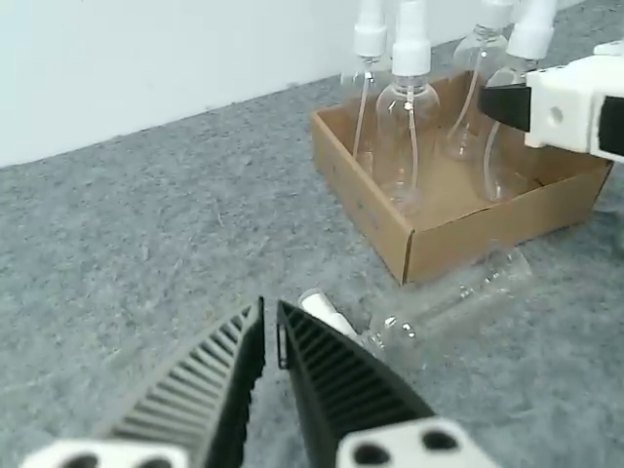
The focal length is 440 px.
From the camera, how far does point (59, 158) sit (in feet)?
1.209

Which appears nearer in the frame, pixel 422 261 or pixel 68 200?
pixel 422 261

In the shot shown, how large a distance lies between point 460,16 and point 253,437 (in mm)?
465

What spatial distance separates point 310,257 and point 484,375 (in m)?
0.115

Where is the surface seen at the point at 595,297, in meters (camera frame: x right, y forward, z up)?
(0.153, 0.237, -0.032)

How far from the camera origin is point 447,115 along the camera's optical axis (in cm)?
33.4

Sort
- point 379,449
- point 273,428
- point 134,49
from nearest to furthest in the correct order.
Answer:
point 379,449, point 273,428, point 134,49

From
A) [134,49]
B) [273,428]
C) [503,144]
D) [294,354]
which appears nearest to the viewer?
[294,354]

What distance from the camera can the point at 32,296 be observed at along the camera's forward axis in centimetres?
27.2

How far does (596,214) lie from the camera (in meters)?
0.272

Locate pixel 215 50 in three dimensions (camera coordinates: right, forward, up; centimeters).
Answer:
(-8.7, 40.3, 17.1)

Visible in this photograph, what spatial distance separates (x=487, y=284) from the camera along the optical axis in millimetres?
248

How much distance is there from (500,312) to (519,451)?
0.070 meters

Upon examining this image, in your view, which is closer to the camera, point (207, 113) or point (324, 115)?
point (324, 115)

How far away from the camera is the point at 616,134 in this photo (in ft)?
0.560

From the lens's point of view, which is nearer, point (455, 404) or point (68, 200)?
point (455, 404)

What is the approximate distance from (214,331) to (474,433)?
0.144m

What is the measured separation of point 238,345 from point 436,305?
0.160 meters

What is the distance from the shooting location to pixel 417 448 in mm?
73

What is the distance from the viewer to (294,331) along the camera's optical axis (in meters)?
0.119

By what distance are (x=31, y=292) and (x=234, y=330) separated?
0.722ft

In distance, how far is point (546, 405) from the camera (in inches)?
8.04

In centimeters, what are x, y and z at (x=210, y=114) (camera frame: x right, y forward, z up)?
(-9.0, 39.4, 11.0)
